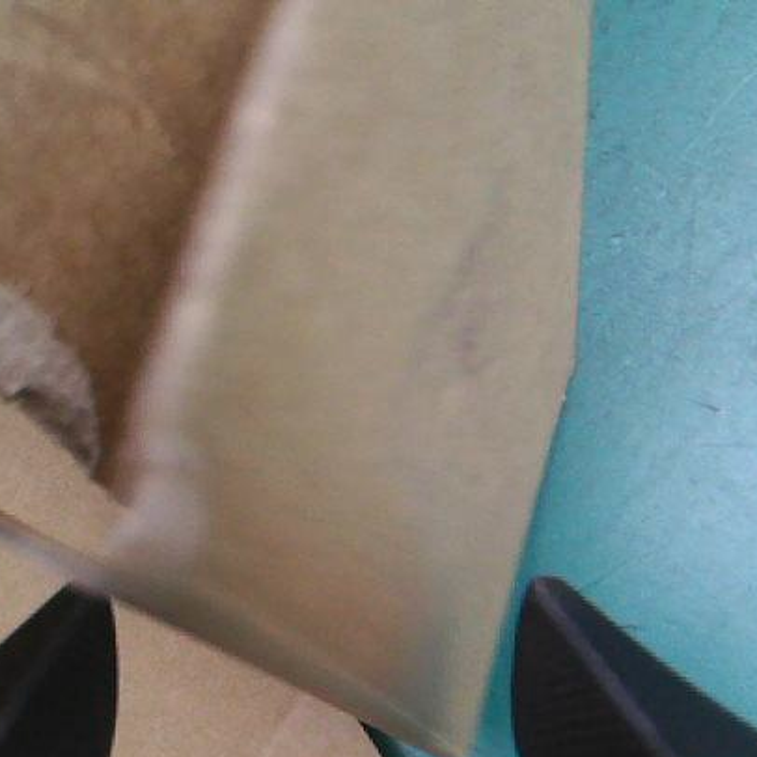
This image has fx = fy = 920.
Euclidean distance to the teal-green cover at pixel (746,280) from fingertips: 0.165 meters
